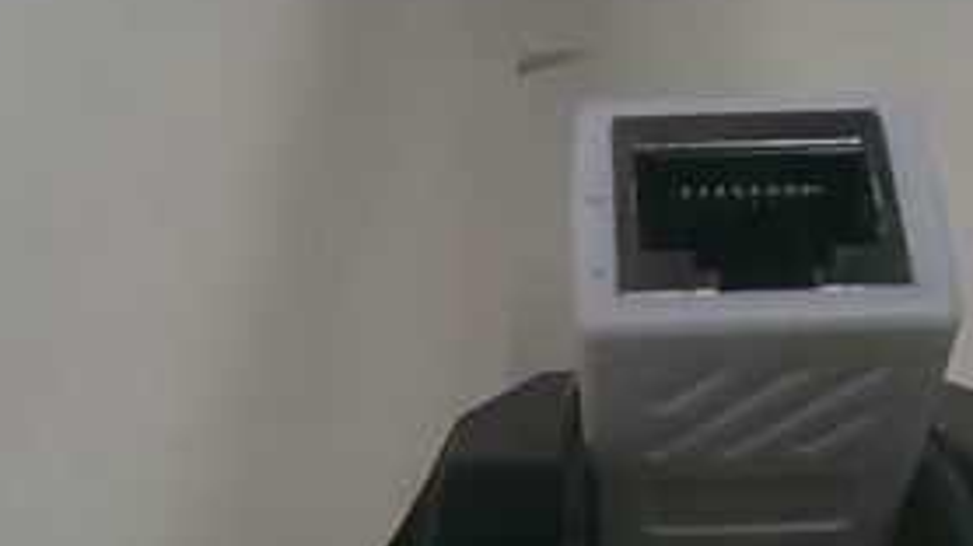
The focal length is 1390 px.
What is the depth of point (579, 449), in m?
0.081
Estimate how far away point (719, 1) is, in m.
0.139
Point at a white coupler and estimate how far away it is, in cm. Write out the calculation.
Pixel: (761, 320)
Endpoints: (582, 371), (943, 371)
Size in pixels = 943 - 582 = 361 px
True size ~ 2.0 cm
Depth = focal length * true size / size in pixels = 1390 * 2.0 / 361 = 7.7 cm
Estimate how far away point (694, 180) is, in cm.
7.9
